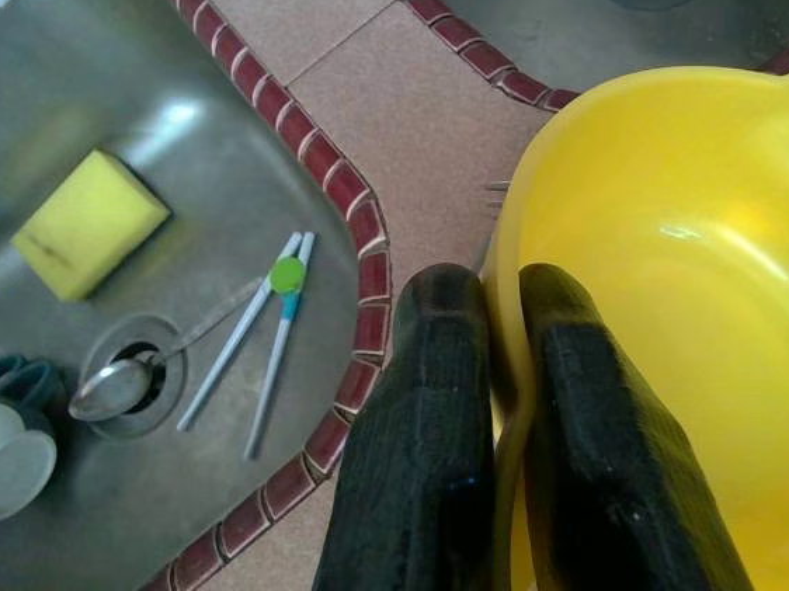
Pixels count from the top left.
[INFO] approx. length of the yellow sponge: 9.7 cm
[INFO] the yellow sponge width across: 6.8 cm
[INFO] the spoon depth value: 39.0 cm
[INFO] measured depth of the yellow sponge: 40.2 cm
